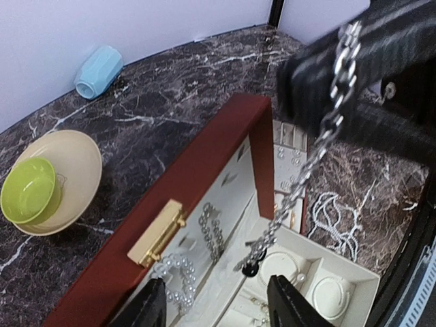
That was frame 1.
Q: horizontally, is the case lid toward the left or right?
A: Left
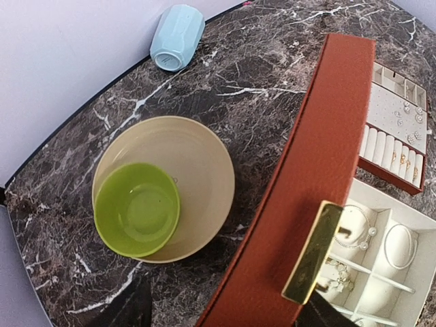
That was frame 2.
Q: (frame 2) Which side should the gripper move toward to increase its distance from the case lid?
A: Left
